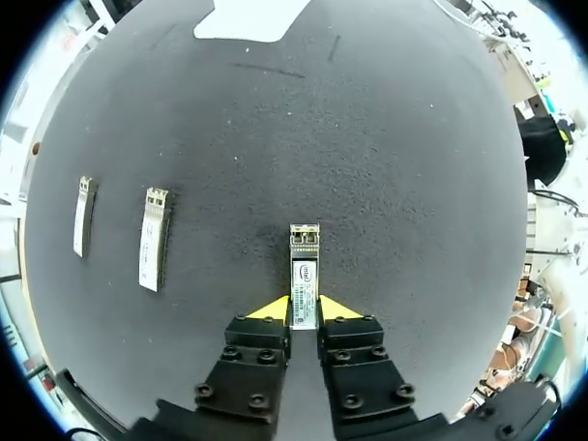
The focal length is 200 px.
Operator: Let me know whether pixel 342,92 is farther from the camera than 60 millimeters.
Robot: yes
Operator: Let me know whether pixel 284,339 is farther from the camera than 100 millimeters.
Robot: no
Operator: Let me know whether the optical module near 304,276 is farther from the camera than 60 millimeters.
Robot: yes
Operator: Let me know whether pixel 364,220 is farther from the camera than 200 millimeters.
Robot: no
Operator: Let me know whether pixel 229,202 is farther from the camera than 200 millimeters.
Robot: no
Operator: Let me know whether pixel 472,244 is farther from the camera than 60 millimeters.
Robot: yes
